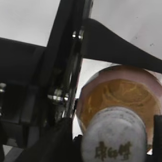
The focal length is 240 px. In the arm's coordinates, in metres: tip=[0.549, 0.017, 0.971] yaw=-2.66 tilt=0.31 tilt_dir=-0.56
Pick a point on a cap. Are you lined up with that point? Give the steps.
Cap: pixel (113, 150)
Spot straight below the gripper: (113, 134)
Offset right in the image ~ 0.004 m
Offset up in the image ~ 0.003 m
Image right, in the arm's axes = (cos(yaw), sin(yaw)) = (cos(-2.66), sin(-2.66)) = (-0.886, -0.463)
Image up, in the arm's axes = (-sin(yaw), cos(yaw)) = (0.463, -0.886)
Move = offset right * image right + offset up * image up = 0.004 * (-0.886, -0.463) + 0.003 * (0.463, -0.886) = (-0.002, -0.005) m
Goal = tip + move = (0.549, 0.017) + (-0.002, -0.005) = (0.547, 0.012) m
Distance to move = sqrt((-0.002)**2 + (-0.005)**2) = 0.005 m
Lined up (within 0.02 m)? 0.005 < 0.02, so yes
